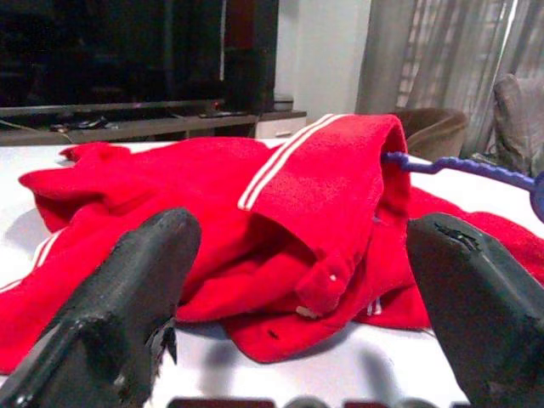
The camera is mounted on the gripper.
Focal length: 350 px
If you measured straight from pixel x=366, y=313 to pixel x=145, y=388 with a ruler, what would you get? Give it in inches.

About 7 inches.

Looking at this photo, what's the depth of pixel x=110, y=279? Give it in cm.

About 7 centimeters.

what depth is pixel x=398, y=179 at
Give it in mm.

About 247 millimeters.

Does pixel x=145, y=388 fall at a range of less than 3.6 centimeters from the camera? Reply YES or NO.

NO.

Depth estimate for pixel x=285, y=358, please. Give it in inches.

About 7 inches.

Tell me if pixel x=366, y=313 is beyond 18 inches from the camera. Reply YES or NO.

NO.

